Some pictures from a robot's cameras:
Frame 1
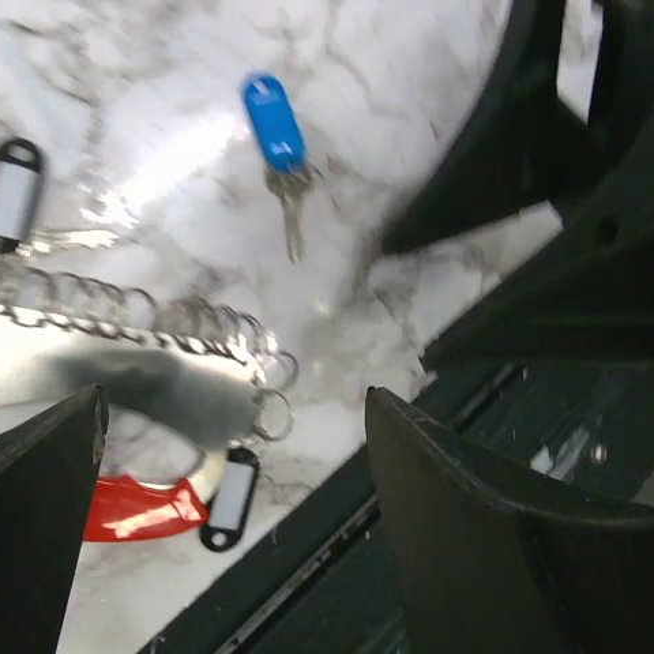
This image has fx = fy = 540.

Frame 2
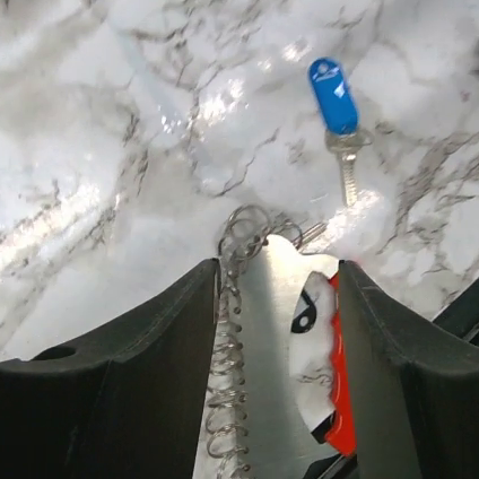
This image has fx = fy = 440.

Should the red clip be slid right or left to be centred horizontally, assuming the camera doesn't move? left
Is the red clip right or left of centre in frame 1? left
